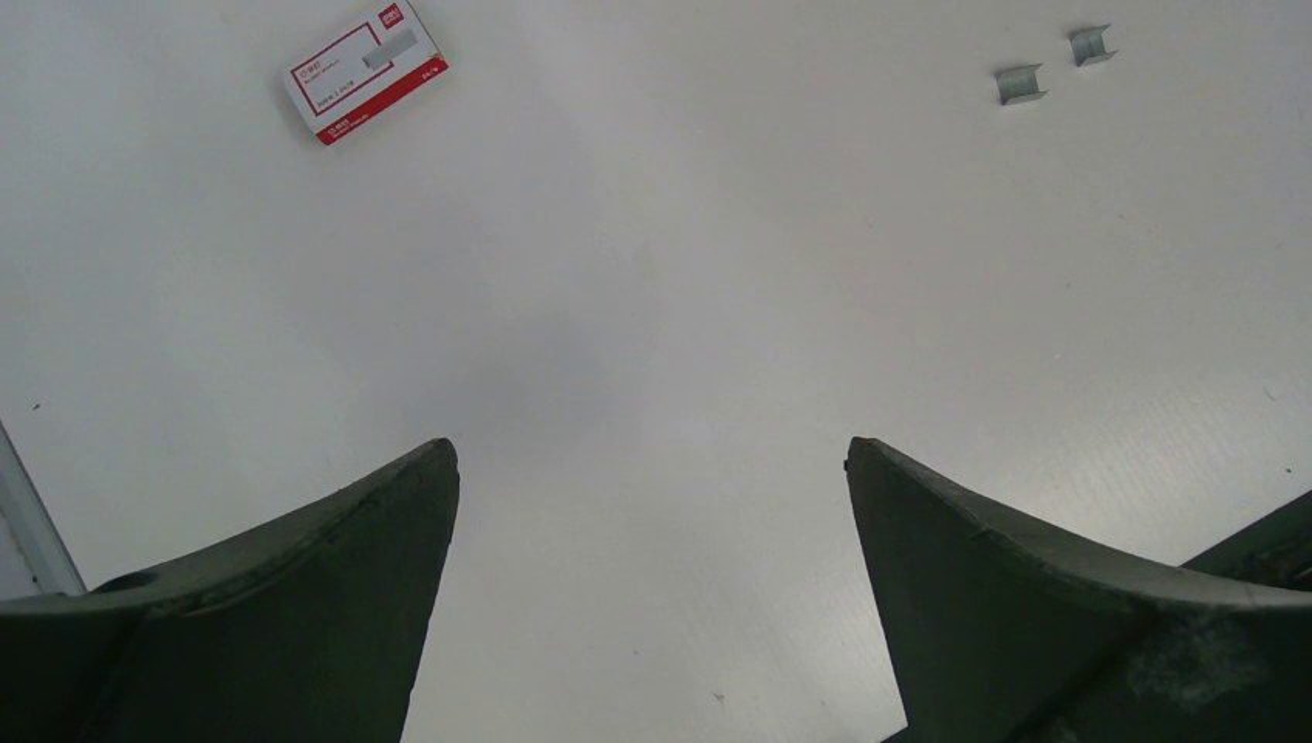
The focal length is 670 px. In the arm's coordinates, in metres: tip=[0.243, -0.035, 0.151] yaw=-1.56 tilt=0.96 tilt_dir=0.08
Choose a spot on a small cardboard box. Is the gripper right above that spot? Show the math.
Small cardboard box: at (375, 61)
Spot straight below the gripper: (688, 441)
Gap right in the picture ≈ -0.139 m
Gap up in the picture ≈ 0.173 m
Picture right, in the arm's axes = (cos(yaw), sin(yaw)) = (cos(-1.56), sin(-1.56)) = (0.011, -1.000)
Picture up, in the arm's axes = (-sin(yaw), cos(yaw)) = (1.000, 0.011)
Move = gap right × picture right + gap up × picture up = -0.139 × (0.011, -1.000) + 0.173 × (1.000, 0.011) = (0.171, 0.141) m
Goal = tip + move = (0.243, -0.035) + (0.171, 0.141) = (0.414, 0.106) m
Distance to move = √(0.171² + 0.141²) = 0.222 m
Lined up (within 0.02 m)? 0.222 ≥ 0.02, so no
